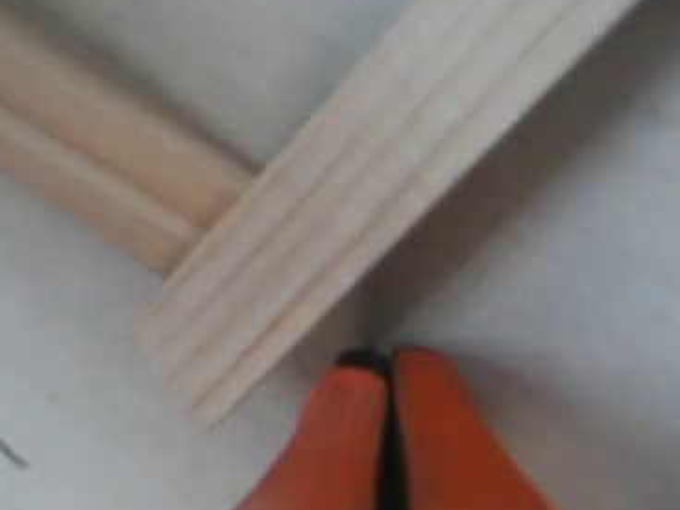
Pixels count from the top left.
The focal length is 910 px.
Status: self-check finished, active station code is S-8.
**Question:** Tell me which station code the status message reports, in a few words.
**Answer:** Station code S-8.

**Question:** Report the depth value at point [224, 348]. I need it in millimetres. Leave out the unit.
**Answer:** 115

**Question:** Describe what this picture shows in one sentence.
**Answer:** Two pale, grooved wooden pieces meet at an angle on a whitish surface, with the orange fingers of a gripper at the bottom edge.

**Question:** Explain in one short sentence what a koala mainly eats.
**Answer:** A koala mainly eats eucalyptus leaves.

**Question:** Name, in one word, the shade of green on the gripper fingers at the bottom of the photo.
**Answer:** Orange

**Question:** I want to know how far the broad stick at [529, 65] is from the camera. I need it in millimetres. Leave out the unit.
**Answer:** 94

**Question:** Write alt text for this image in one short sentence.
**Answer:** Blurry close-up of grooved wooden pieces near a gripper's fingers.

